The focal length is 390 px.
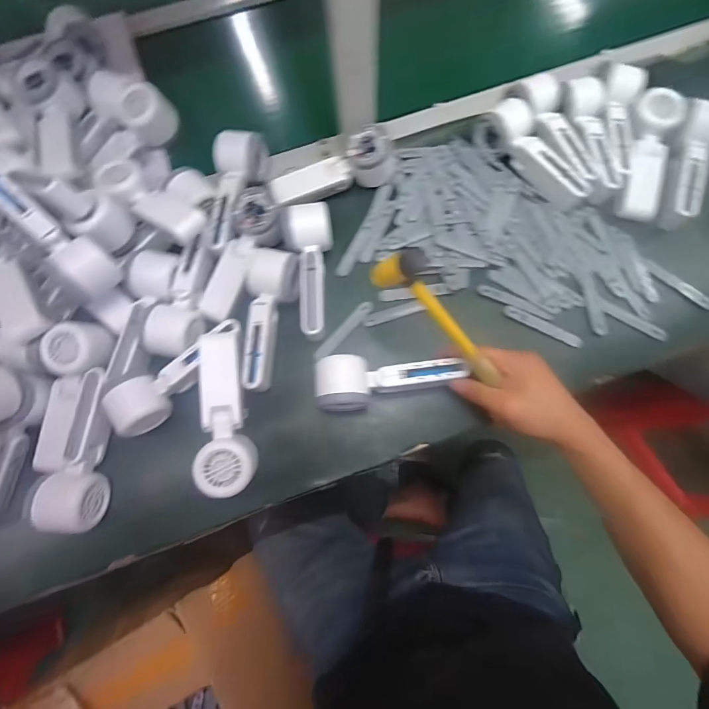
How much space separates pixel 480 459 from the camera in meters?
0.81

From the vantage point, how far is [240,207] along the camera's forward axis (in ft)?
1.53

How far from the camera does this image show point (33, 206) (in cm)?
37.2

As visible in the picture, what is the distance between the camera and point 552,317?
469 millimetres

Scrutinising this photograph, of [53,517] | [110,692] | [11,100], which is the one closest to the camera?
[53,517]

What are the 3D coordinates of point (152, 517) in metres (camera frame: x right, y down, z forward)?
(-0.285, 0.230, 0.546)

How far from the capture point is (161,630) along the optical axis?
57.1cm

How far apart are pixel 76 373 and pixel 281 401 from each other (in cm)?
22.1

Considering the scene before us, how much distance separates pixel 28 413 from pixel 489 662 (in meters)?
0.59

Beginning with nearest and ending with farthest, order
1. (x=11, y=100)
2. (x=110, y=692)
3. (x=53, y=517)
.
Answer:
(x=53, y=517) → (x=11, y=100) → (x=110, y=692)

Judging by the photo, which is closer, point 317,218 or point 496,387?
point 496,387

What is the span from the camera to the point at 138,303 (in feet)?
1.44

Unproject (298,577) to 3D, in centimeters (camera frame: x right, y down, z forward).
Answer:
(-7.8, 31.1, 54.0)

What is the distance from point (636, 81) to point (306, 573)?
782 mm

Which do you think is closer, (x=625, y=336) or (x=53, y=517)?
(x=53, y=517)

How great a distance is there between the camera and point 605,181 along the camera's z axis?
47.6 centimetres

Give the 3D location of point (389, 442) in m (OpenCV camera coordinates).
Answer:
(0.040, 0.101, 0.445)

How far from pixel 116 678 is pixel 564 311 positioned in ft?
2.63

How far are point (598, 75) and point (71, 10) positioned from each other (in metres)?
0.70

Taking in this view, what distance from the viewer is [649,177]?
0.49m

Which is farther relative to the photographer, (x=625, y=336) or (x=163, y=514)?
(x=163, y=514)

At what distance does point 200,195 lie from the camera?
47.2cm

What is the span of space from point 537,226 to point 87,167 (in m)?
0.55
